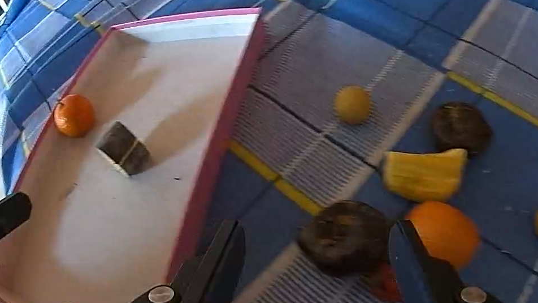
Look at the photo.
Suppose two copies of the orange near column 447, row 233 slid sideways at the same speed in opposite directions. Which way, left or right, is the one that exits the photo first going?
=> Right
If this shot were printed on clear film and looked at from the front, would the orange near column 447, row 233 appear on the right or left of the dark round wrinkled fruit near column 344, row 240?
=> Right
